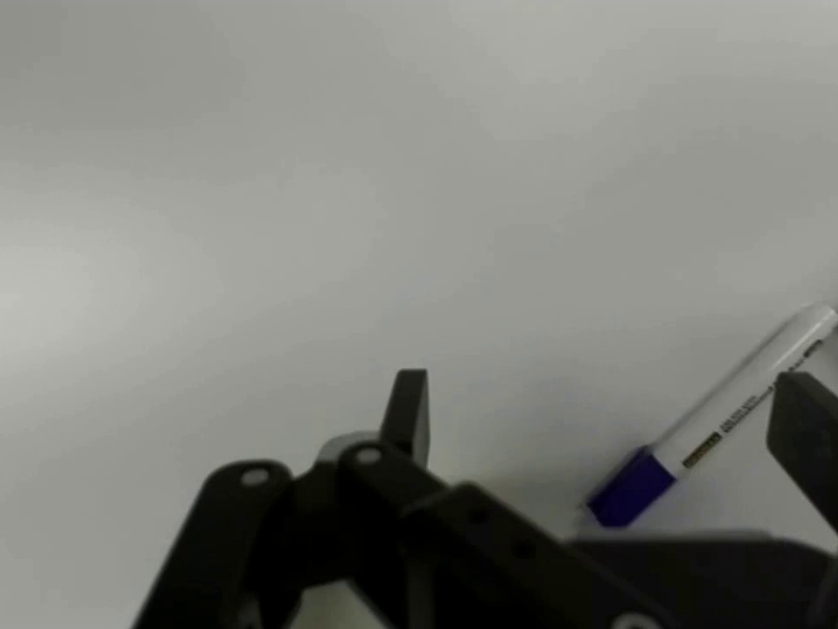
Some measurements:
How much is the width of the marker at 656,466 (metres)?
Roughly 0.018m.

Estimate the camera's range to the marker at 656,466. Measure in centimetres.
Roughly 27.6cm.

